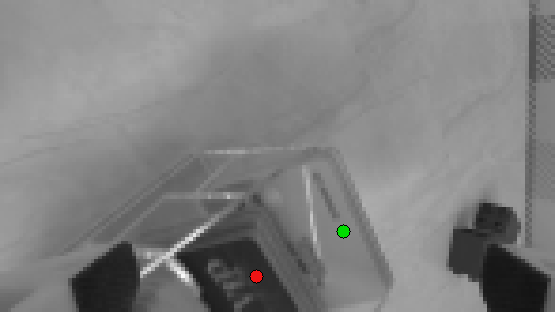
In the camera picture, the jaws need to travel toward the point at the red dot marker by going down.
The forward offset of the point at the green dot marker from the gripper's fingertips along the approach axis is 2.3 inches.
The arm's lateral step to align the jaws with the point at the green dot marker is 0.6 inches to the right.
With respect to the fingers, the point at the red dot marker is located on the left.
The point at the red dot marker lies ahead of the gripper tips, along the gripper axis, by 1.6 inches.
